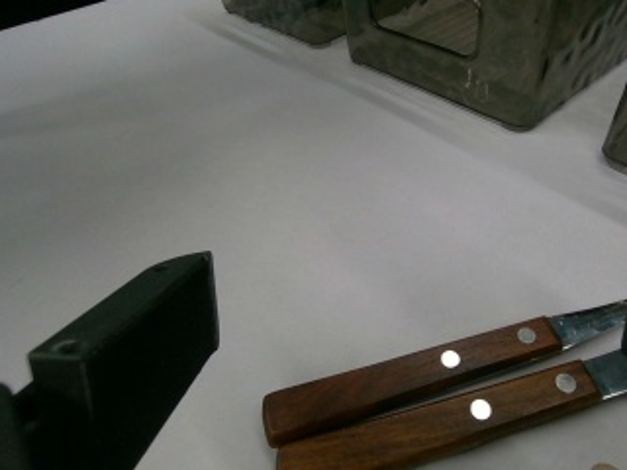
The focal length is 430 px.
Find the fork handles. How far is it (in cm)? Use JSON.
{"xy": [422, 376], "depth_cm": 13.3}
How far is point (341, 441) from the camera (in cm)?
12.0
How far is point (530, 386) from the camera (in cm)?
12.7
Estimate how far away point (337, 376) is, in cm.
13.4
